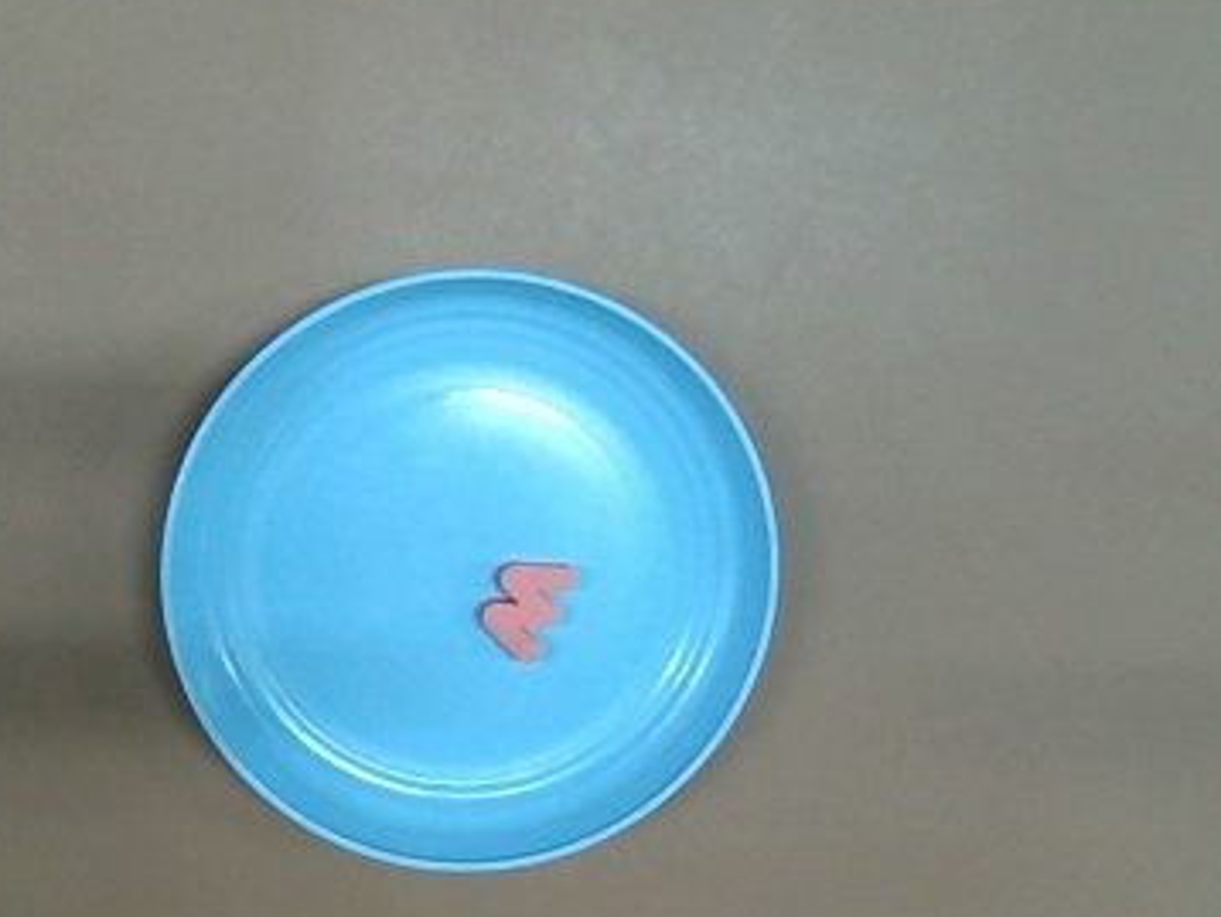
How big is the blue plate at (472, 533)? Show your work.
True size: about 19.6 cm
Edges: (165, 570), (775, 570)
Apparent size = 775 - 165 = 610 px
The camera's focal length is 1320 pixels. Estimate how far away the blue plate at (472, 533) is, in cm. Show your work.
Distance from the camera = focal length * true size / apparent size = 1320 * 19.6 / 610 = 42.4 cm
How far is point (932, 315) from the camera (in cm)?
44.1
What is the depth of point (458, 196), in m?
0.419
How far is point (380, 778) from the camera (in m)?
0.444
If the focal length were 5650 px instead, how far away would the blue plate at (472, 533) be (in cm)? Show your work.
Distance from the camera = focal length * true size / apparent size = 5650 * 19.6 / 610 = 181.5 cm
